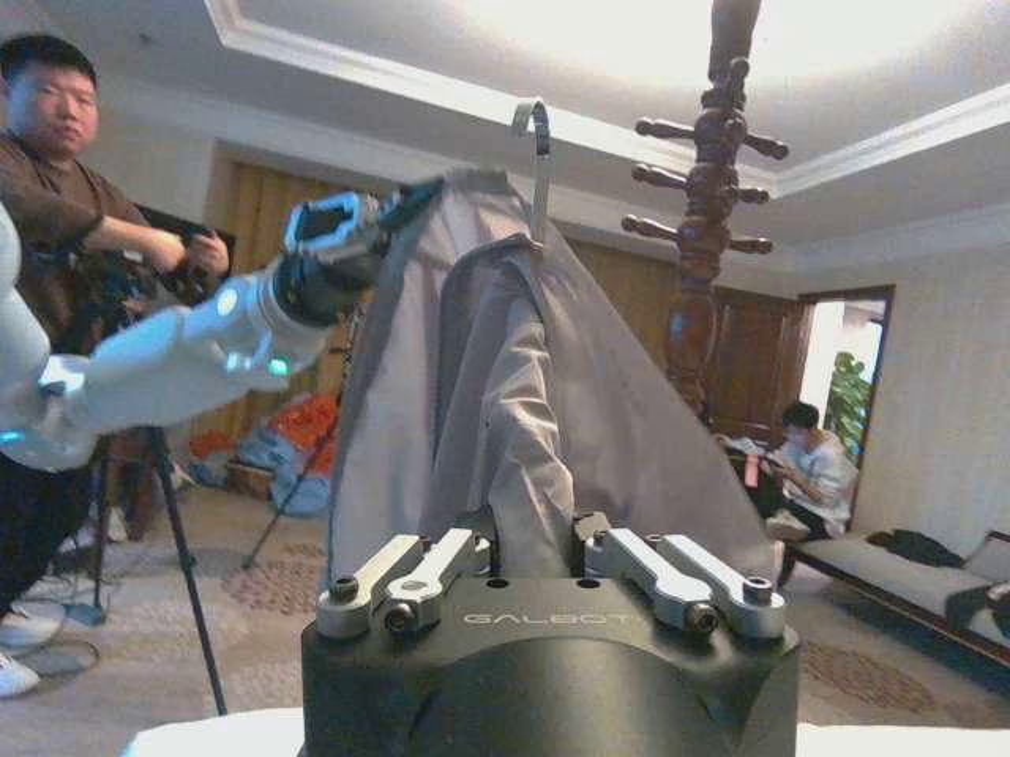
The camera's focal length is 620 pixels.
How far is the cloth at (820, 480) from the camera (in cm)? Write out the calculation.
Real size ≈ 56.9 cm
Edge pixels: (800, 447), (847, 525)
Size in the image = sqrt((847 - 800)^2 + (525 - 447)^2) = 91 px
Distance = focal length * real size / size in the image = 620 * 56.9 / 91 = 387.7 cm
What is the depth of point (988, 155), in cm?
300.8
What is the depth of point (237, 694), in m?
1.81
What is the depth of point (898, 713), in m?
2.40
